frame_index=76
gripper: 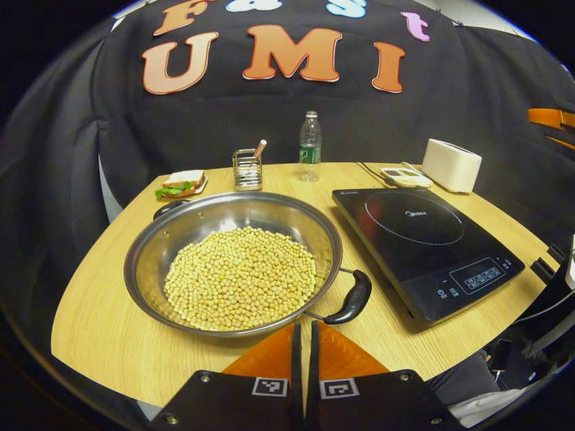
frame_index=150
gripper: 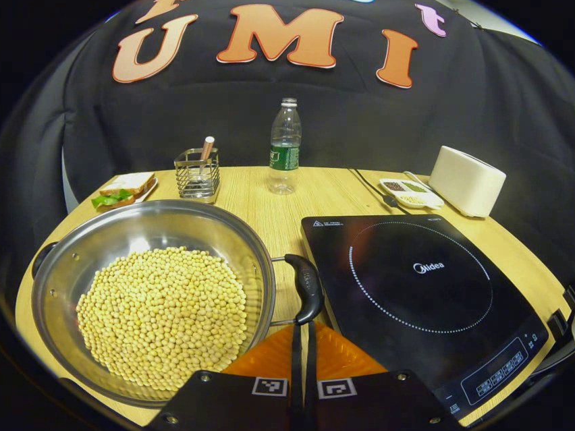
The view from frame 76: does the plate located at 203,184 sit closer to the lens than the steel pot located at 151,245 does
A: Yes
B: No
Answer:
B
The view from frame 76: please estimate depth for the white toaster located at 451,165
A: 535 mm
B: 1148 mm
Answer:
A
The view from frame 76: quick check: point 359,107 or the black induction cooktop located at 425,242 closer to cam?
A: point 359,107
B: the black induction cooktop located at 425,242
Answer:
B
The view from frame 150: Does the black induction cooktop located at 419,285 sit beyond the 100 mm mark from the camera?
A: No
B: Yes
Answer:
B
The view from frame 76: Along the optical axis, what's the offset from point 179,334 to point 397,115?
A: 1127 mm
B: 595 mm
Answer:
B
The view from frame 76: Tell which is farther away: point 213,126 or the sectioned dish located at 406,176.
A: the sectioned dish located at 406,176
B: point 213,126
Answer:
B
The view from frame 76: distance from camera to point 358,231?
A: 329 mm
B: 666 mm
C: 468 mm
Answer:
A
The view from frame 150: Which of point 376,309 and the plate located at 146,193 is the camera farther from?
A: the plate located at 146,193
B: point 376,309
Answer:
A
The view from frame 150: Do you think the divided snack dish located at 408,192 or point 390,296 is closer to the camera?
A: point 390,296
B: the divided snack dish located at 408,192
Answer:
A
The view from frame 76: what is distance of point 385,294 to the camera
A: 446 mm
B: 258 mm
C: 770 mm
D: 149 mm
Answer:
B
